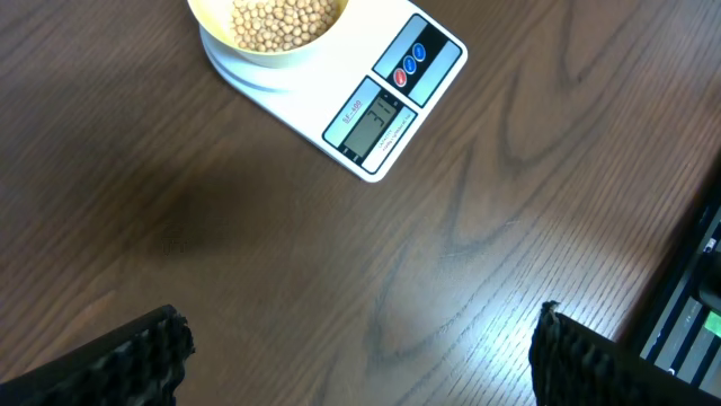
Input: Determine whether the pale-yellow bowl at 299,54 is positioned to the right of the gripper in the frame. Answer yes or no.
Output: No.
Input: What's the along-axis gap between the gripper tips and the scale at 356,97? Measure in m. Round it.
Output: About 0.25 meters.
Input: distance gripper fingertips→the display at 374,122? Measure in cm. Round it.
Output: 24 centimeters, roughly.
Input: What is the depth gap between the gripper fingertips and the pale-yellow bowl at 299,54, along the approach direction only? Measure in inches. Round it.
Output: About 8 inches along the axis.
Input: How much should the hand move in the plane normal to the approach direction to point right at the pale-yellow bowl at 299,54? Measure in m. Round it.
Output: Move 0.05 meters to the left and 0.05 meters up.
